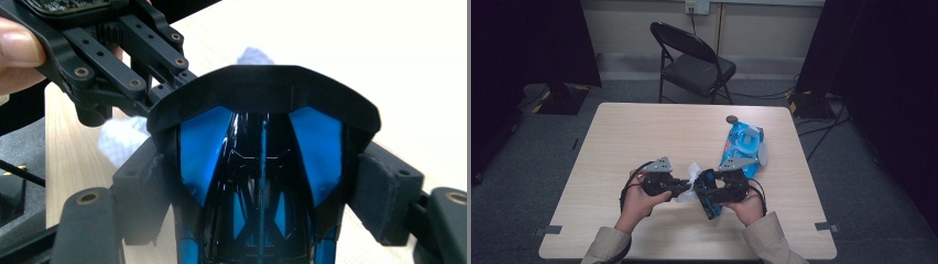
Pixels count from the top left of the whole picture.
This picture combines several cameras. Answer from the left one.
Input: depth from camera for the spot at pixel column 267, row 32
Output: about 37.2 centimetres
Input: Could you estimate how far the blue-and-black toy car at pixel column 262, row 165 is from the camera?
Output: about 7.5 centimetres
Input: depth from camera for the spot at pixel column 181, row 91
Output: about 6.7 centimetres
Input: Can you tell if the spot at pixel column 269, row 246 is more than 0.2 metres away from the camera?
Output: nope
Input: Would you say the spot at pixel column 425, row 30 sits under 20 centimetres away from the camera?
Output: nope
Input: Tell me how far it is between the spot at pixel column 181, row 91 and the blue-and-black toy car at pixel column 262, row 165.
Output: about 3.3 centimetres
